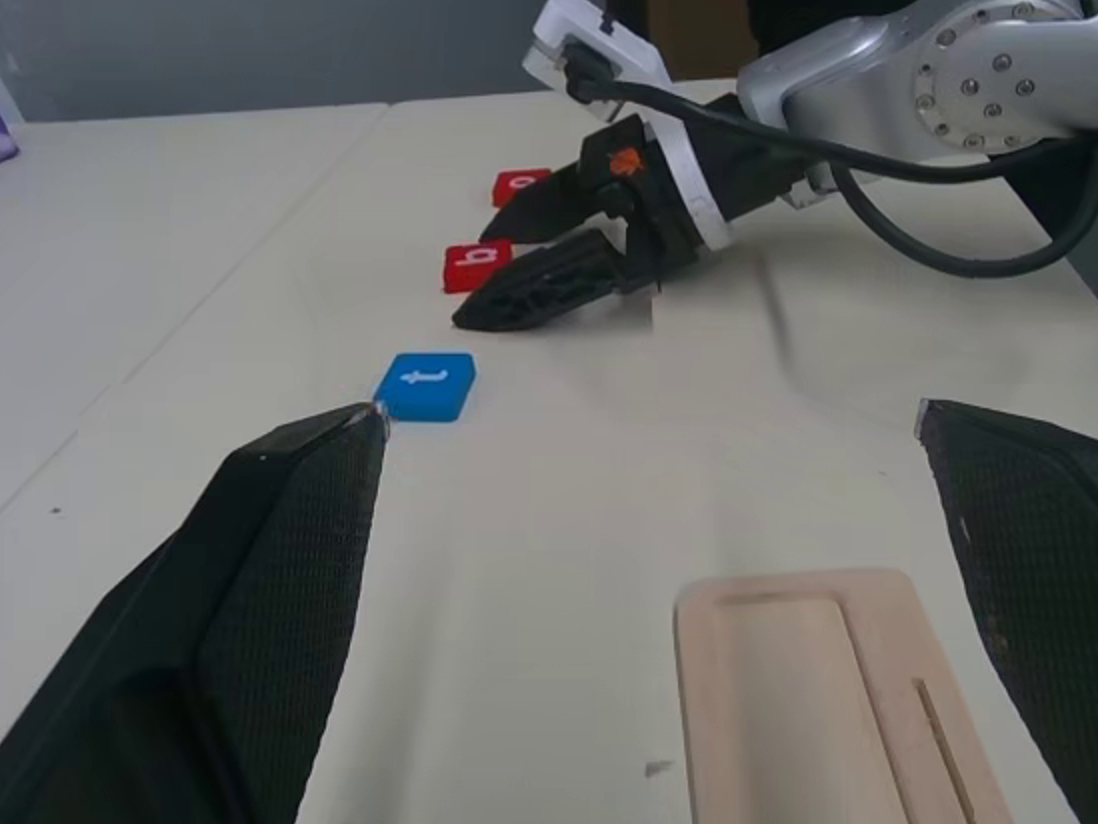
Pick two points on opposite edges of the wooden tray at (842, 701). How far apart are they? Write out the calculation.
Actual size ≈ 6.9 cm
Edges: (683, 701), (961, 701)
Apparent size = 961 - 683 = 278 px
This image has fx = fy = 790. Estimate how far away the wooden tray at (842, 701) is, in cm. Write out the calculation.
Depth = focal length × actual size / apparent size = 790 × 6.9 / 278 = 19.6 cm
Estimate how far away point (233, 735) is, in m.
0.06
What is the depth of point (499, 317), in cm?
34.9
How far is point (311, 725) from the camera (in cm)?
7.6
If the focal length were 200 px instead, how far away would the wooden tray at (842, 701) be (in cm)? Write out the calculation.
Depth = focal length × actual size / apparent size = 200 × 6.9 / 278 = 5.0 cm
